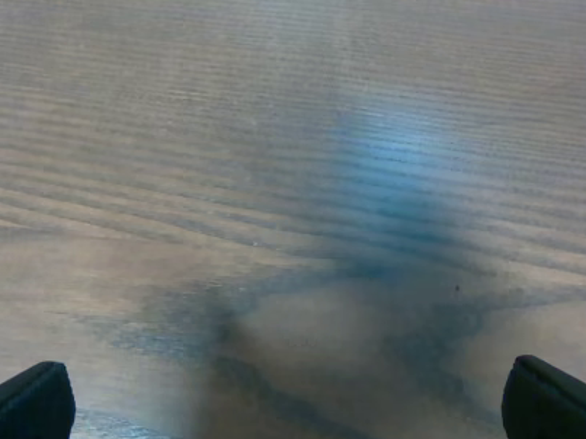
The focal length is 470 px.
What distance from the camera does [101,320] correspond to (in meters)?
0.19

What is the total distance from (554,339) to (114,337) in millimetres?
174

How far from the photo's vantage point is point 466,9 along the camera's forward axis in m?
0.26

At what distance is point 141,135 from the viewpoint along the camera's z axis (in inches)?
8.79

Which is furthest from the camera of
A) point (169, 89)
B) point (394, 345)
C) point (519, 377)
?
point (169, 89)

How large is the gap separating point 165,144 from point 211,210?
0.04 metres

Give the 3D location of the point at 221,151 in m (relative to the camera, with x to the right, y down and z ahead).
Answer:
(-0.033, -0.032, 0.221)

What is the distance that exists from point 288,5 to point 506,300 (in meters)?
0.19

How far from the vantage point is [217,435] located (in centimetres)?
17.1

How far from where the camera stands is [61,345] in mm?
183

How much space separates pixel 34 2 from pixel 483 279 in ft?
0.91

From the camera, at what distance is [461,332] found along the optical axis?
189 mm

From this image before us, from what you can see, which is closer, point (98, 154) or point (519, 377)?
point (519, 377)

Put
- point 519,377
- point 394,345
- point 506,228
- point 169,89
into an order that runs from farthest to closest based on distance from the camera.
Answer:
point 169,89
point 506,228
point 394,345
point 519,377

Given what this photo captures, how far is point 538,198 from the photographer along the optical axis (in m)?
0.21

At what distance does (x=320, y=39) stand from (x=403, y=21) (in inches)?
1.88

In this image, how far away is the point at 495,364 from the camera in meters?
0.18

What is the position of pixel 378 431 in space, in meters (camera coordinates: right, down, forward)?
(0.031, 0.077, 0.173)

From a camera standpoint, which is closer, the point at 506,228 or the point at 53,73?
the point at 506,228

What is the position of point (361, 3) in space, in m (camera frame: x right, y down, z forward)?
(0.038, -0.120, 0.261)

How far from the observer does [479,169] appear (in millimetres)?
219

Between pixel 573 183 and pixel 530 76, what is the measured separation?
63 millimetres
